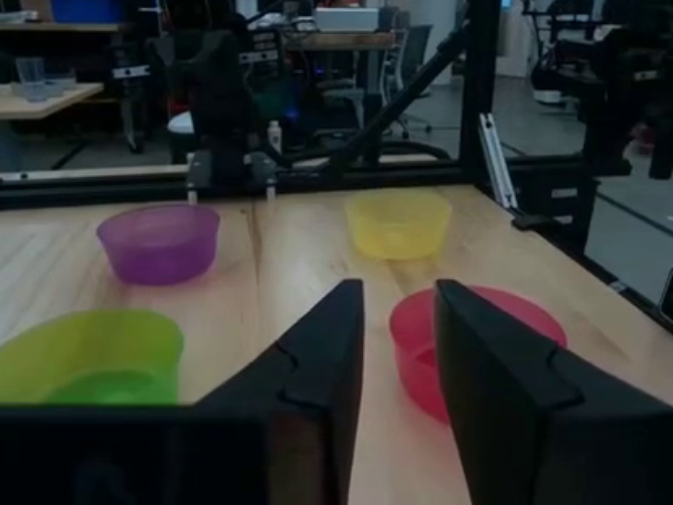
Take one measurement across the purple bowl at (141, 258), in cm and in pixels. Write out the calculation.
Actual size ≈ 10.3 cm
Opposite edges: (104, 245), (216, 245)
Size in the image = 216 − 104 = 112 px
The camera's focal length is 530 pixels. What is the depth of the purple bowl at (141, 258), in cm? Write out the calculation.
Distance from the camera = focal length × actual size ÷ size in the image = 530 × 10.3 ÷ 112 = 48.7 cm
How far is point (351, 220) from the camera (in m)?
0.582
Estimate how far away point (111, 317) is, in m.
0.376
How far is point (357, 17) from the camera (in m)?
2.630
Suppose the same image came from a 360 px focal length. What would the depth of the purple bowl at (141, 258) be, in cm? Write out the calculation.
Distance from the camera = focal length × actual size ÷ size in the image = 360 × 10.3 ÷ 112 = 33.1 cm
